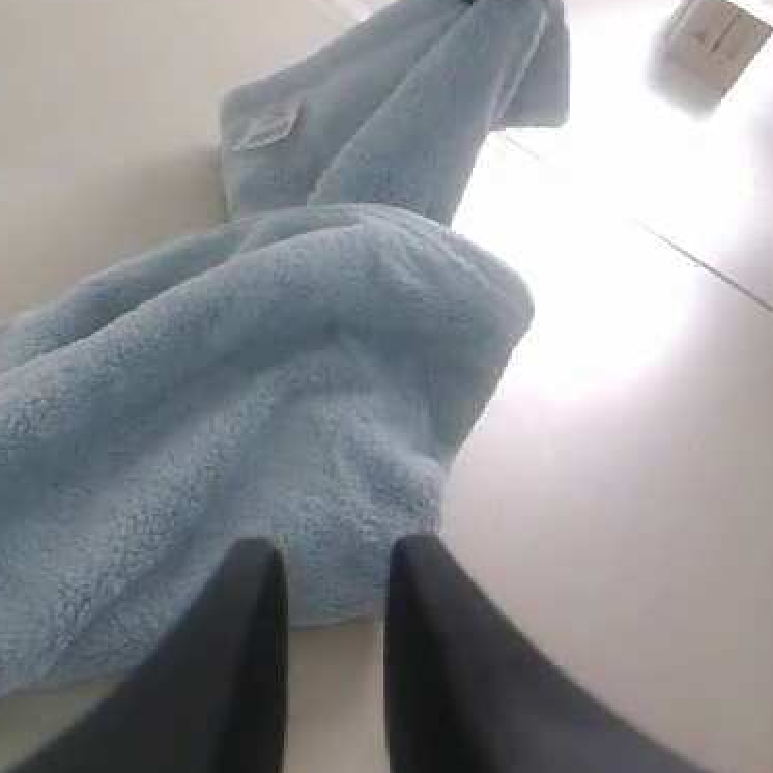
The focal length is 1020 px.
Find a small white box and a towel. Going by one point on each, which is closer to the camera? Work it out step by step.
Small white box: at (718, 23), depth ~ 104.1 cm
Towel: at (94, 456), depth ~ 31.0 cm
Depths: 31.0 < 104.1
Closer to the camera: towel
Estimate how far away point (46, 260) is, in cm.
45.5
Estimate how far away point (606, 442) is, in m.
0.532
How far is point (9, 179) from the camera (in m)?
0.484
